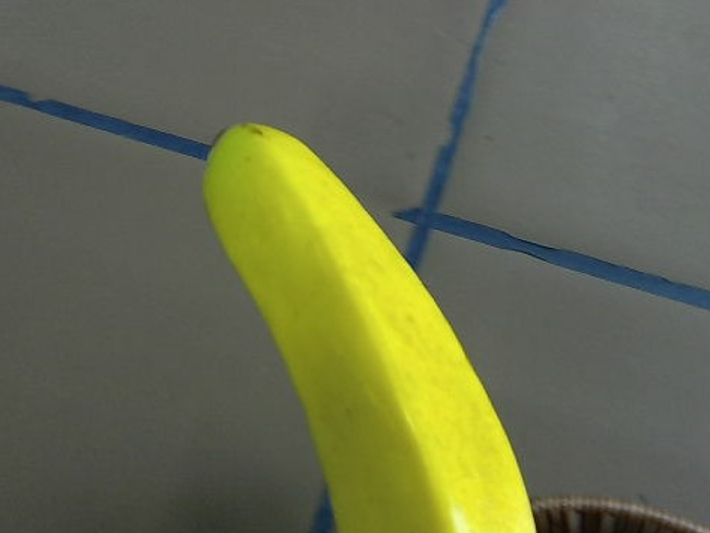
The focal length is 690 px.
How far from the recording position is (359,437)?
12.7 cm

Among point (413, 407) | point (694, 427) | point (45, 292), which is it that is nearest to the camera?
point (413, 407)

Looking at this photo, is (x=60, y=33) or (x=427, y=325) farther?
(x=60, y=33)

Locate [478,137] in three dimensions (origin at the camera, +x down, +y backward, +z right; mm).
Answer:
(-76, -402, 72)

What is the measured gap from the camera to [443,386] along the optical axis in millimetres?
128

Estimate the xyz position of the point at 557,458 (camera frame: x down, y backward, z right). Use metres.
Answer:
(0.097, -0.353, 0.102)

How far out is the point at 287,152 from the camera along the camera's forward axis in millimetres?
163

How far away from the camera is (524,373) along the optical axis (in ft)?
1.200

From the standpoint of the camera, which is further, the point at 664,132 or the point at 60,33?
the point at 60,33

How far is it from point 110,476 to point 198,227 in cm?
14.5

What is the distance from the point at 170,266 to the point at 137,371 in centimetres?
6.2

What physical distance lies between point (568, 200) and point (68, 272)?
0.965 ft

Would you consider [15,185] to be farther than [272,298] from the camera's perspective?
Yes

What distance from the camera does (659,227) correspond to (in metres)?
0.374

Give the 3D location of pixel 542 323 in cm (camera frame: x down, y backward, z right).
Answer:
(3.0, -37.1, 10.0)

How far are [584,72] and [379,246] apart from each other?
30.7cm

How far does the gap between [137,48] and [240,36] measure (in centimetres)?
6.9

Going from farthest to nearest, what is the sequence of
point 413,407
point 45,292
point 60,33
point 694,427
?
point 60,33, point 45,292, point 694,427, point 413,407

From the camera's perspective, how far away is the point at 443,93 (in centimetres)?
41.2

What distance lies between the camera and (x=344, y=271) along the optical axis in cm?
13.8

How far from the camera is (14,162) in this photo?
0.441 metres

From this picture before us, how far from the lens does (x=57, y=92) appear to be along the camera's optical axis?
17.72 inches

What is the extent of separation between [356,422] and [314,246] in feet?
0.121
